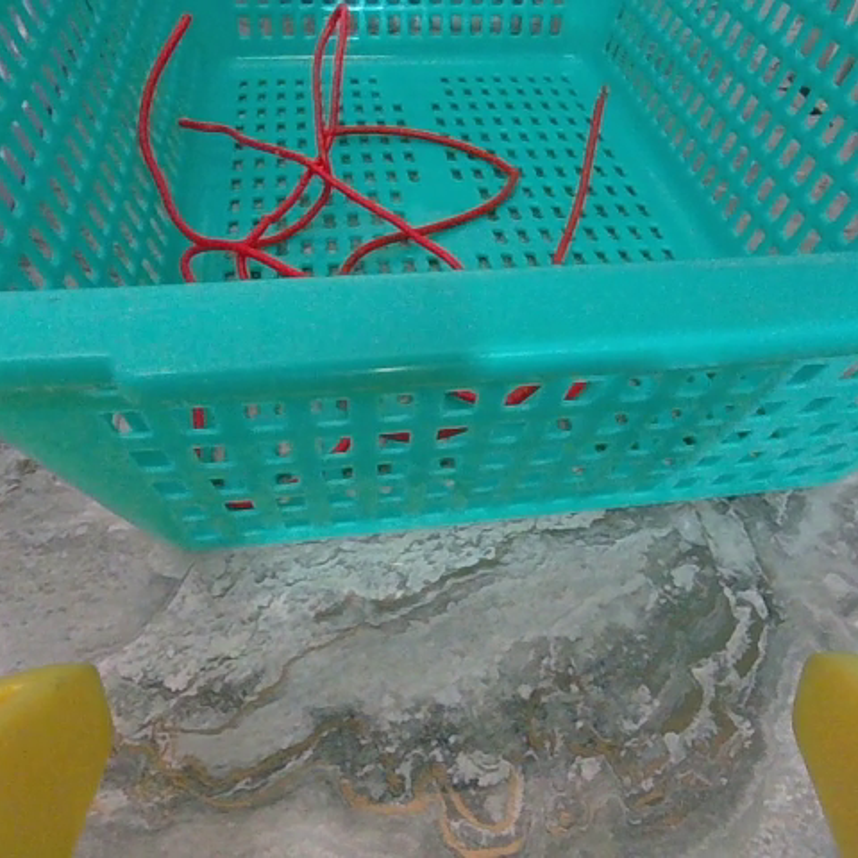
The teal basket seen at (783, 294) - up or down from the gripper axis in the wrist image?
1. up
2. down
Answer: 1
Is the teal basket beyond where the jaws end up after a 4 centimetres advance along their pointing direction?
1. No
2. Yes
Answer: 1
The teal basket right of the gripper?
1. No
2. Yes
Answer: 2
